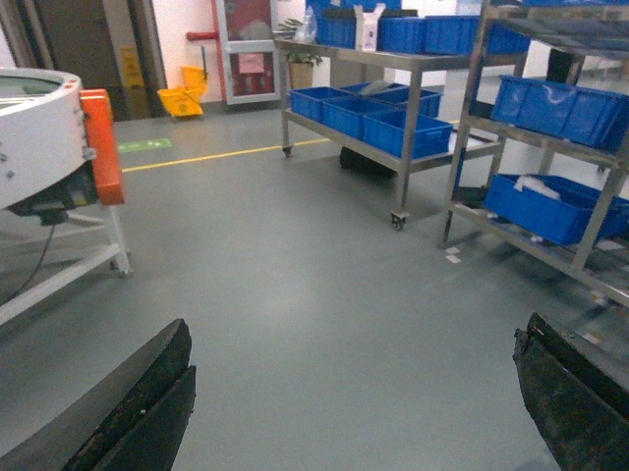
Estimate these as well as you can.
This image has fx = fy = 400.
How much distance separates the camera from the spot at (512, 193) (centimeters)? Maybe 176.1 centimeters.
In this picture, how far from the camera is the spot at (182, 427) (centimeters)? 10.2 centimeters, roughly.
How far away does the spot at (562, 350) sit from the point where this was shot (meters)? It's roughly 0.085 meters from the lens.
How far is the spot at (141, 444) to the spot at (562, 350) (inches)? Roughly 3.5 inches in a straight line.
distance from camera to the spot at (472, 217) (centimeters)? That's 185.9 centimeters.
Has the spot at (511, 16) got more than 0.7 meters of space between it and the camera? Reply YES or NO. YES
